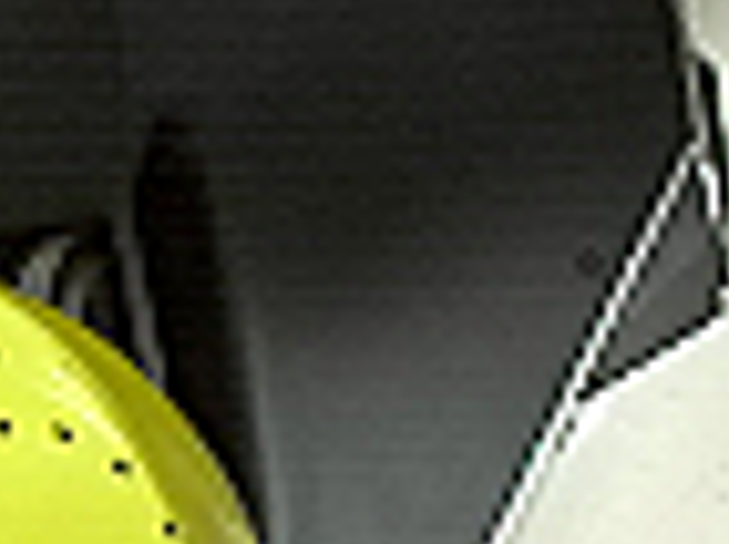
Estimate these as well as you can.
Depth to the point at (x=528, y=487), please. Reply in plain English.
Roughly 15.6 inches.
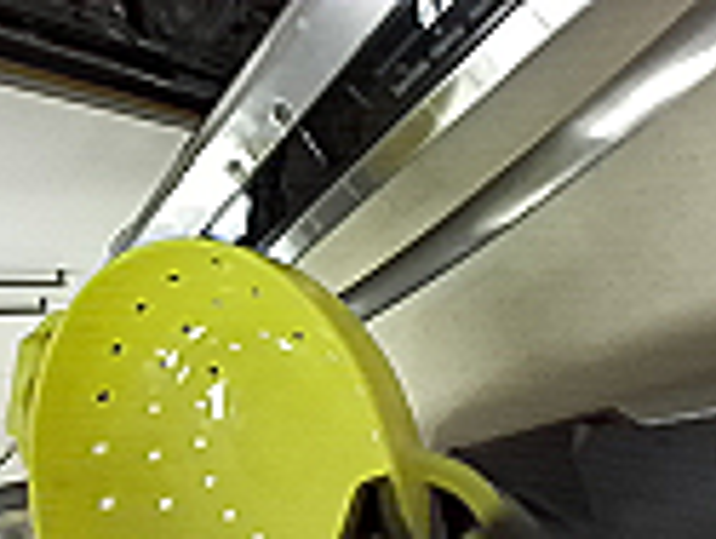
Depth to the point at (x=690, y=77), please. Reply in plain English.
Roughly 9.1 inches.
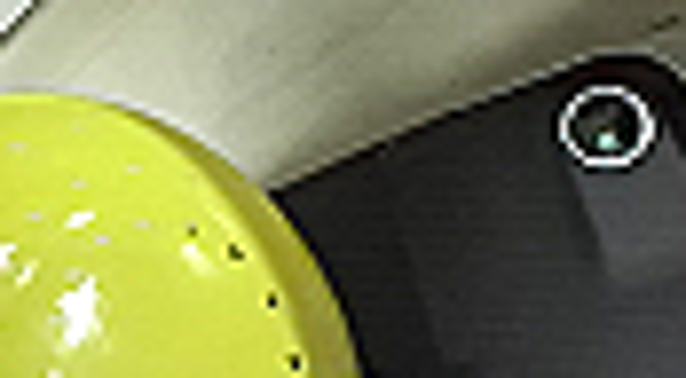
Depth to the point at (x=122, y=358), please. Reply in plain English.
Roughly 6.7 inches.
